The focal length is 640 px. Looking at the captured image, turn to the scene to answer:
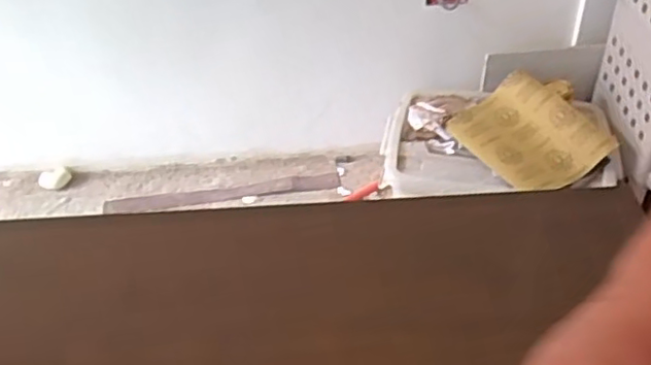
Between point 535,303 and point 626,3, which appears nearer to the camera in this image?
point 535,303

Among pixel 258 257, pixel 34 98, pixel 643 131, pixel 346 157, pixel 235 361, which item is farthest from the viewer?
pixel 346 157

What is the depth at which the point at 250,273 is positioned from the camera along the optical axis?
652 millimetres

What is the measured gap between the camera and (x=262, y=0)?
148.8 centimetres

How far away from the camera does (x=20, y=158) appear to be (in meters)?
1.708

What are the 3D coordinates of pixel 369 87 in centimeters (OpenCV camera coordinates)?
(11.8, -25.6, 172.1)

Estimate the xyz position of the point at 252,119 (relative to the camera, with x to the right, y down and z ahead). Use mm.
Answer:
(-192, -168, 1690)

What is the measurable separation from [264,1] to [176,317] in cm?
103.3

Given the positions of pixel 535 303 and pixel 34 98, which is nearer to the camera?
pixel 535 303

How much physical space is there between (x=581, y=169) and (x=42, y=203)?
1338mm

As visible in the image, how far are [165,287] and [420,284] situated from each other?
25.5 cm

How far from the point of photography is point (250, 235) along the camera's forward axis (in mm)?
688

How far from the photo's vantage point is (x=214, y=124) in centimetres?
168.1

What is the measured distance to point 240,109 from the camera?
166.7cm

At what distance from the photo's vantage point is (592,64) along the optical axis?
1.468 meters

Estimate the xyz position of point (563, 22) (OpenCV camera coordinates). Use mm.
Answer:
(649, -436, 1741)

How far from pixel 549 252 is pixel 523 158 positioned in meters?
0.704

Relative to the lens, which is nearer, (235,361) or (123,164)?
(235,361)

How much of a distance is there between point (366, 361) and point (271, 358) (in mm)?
87

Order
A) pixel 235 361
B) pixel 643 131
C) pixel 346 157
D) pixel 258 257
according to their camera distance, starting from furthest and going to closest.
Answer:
1. pixel 346 157
2. pixel 643 131
3. pixel 258 257
4. pixel 235 361

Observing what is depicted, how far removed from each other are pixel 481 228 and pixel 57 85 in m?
1.255

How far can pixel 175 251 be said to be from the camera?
26.57 inches

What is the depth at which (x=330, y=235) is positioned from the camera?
0.677 meters
